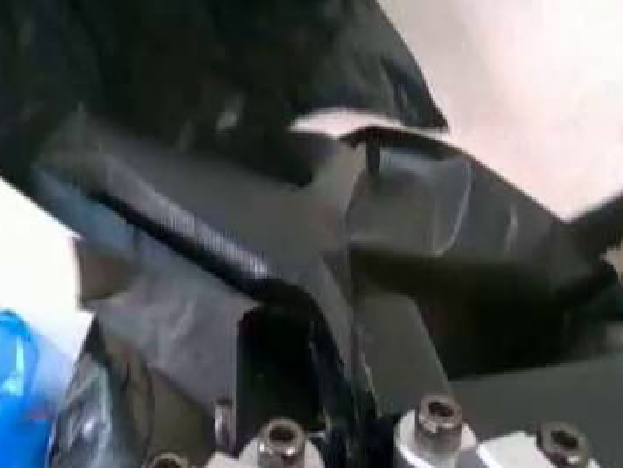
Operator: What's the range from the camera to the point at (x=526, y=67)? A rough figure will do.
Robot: The depth is 49 centimeters.
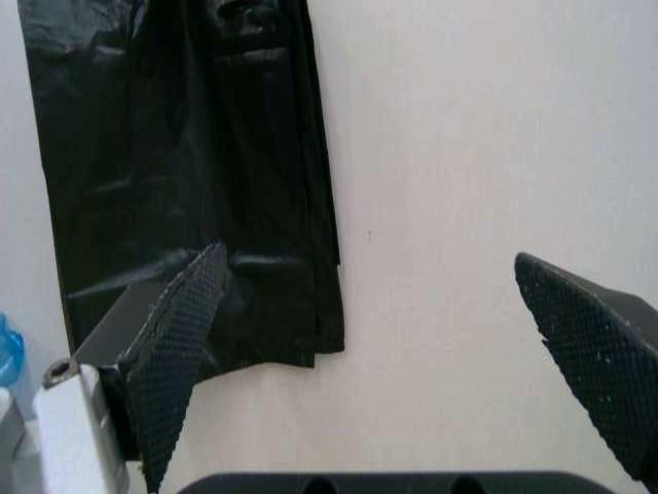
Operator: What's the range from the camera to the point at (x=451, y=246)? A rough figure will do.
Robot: The depth is 46 centimeters.
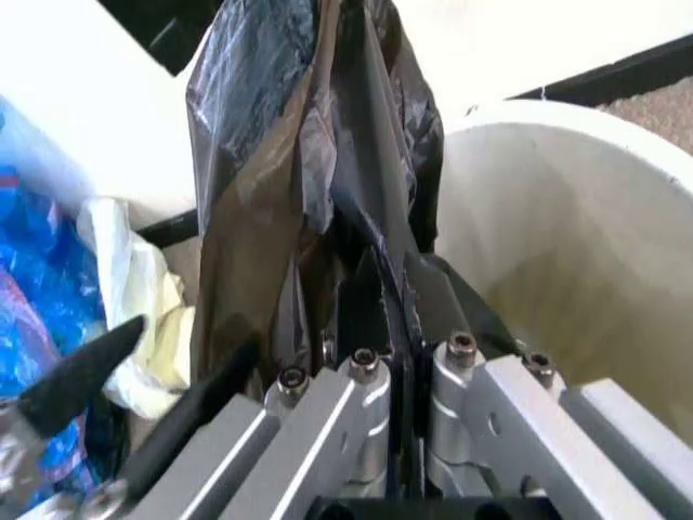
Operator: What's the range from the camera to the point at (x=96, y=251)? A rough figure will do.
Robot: The depth is 56 centimeters.
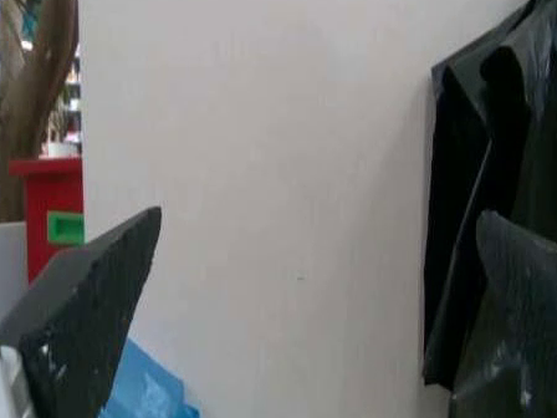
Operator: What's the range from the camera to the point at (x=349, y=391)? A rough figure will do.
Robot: The depth is 52 centimeters.
